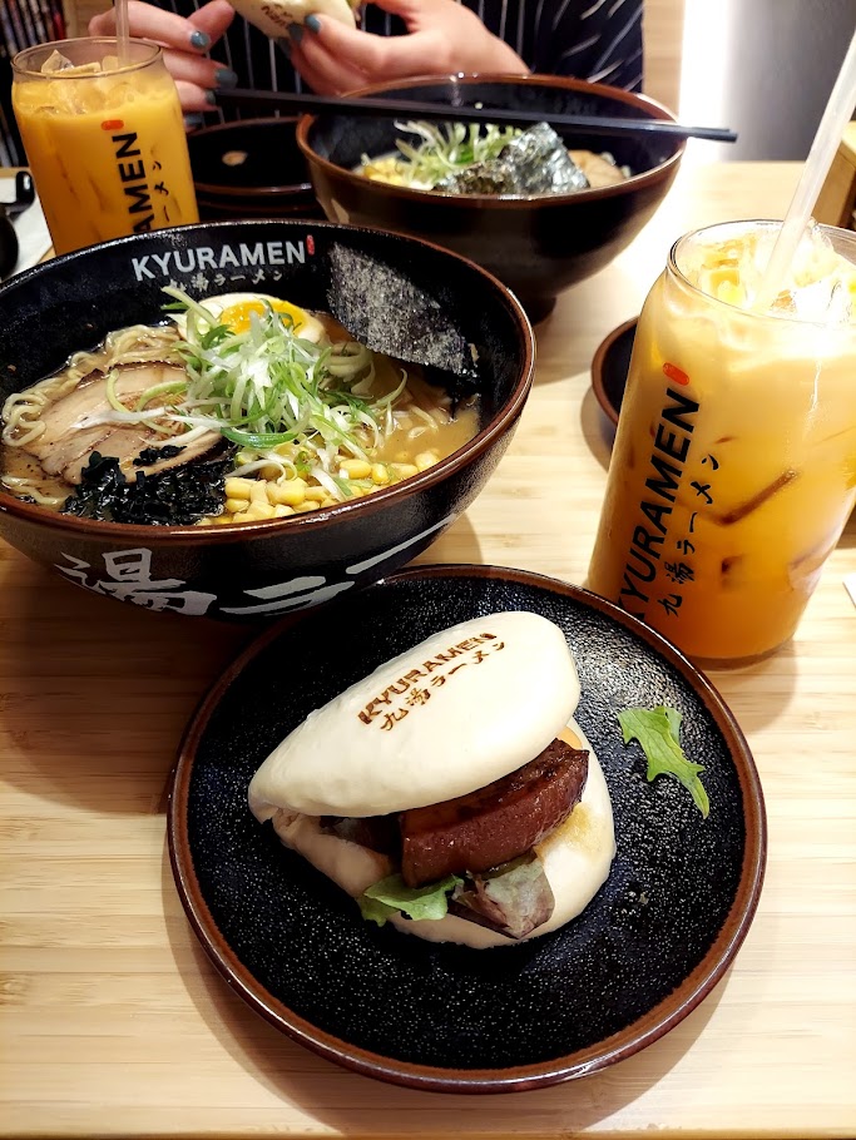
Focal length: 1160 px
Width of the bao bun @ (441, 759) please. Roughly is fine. ~10 cm
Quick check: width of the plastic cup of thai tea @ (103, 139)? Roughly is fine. ~7 cm
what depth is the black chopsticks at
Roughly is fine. ~54 cm
